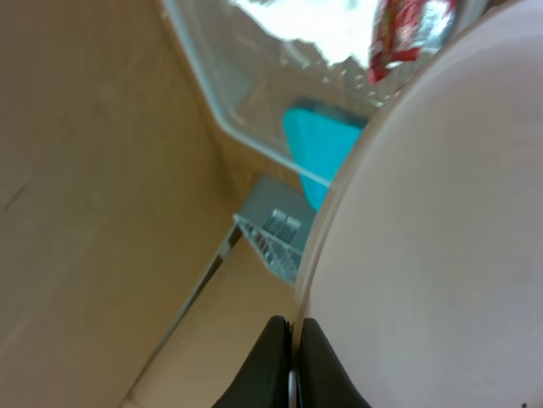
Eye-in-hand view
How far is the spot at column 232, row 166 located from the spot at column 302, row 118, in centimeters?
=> I get 37.0 centimeters.
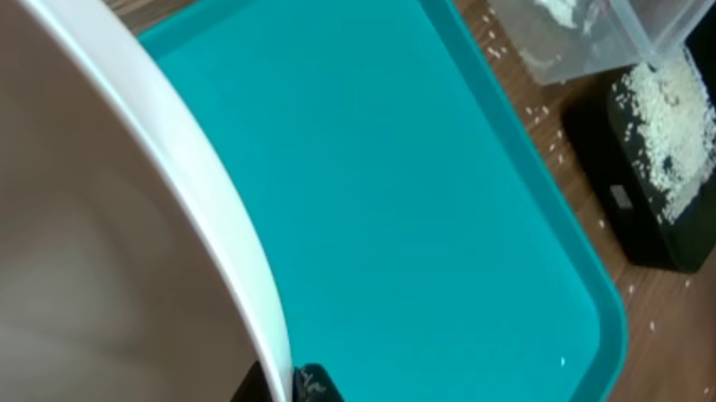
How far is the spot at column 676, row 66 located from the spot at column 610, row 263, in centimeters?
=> I get 24.8 centimeters.
